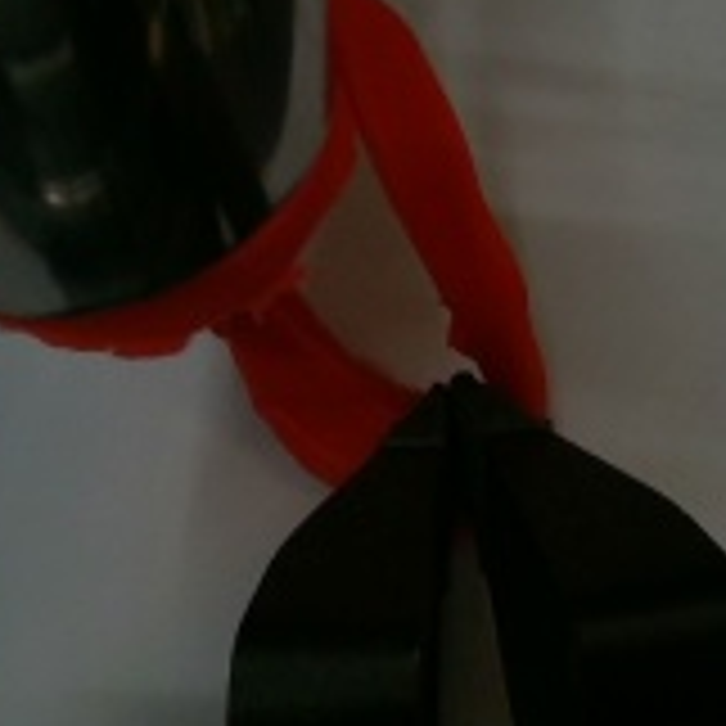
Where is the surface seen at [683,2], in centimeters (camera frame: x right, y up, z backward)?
(9.1, 7.7, -18.8)

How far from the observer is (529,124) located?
0.174 metres

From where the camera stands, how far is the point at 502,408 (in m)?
0.132

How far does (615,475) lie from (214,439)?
0.083m

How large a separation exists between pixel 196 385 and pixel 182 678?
4.3 cm

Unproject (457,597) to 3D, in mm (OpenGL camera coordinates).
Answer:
(18, -33, -133)

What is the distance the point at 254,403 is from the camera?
0.144 metres

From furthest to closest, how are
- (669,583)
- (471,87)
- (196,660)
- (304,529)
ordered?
(471,87), (196,660), (304,529), (669,583)

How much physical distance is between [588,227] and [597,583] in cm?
10.3

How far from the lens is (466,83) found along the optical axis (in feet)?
0.581

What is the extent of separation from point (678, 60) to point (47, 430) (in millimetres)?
169

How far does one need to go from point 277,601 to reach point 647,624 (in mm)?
39

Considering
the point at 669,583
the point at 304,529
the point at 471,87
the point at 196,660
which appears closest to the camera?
the point at 669,583

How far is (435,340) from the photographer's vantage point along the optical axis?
0.497ft

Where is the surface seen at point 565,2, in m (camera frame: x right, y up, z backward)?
(0.056, 0.075, -0.187)

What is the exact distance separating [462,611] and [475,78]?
0.331 ft

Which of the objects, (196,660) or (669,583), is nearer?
(669,583)

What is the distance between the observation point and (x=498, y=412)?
5.06 inches

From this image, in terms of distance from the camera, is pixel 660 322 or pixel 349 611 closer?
pixel 349 611

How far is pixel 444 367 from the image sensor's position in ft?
0.493

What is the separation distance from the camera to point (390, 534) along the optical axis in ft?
0.302

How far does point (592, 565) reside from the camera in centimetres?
7.9

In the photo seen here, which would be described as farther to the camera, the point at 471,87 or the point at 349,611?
the point at 471,87
